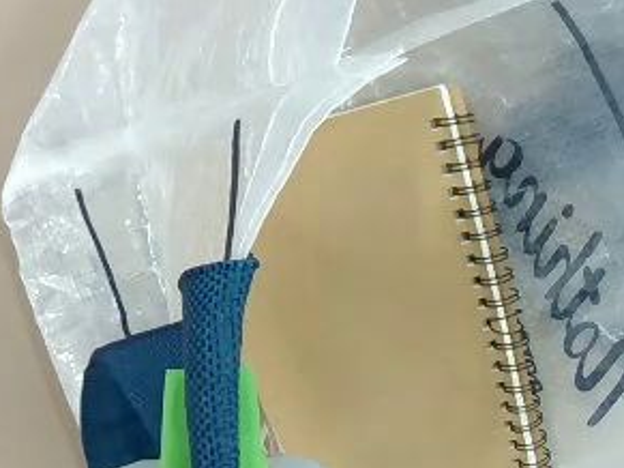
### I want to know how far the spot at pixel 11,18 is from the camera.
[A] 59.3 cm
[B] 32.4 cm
B

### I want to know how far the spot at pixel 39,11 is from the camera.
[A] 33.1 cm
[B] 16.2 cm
A

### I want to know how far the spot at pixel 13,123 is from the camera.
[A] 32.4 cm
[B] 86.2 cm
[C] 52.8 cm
A

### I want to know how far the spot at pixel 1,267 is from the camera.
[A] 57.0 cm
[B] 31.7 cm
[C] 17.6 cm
B

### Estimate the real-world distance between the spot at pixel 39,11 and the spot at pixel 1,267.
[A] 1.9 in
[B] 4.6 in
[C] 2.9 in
B

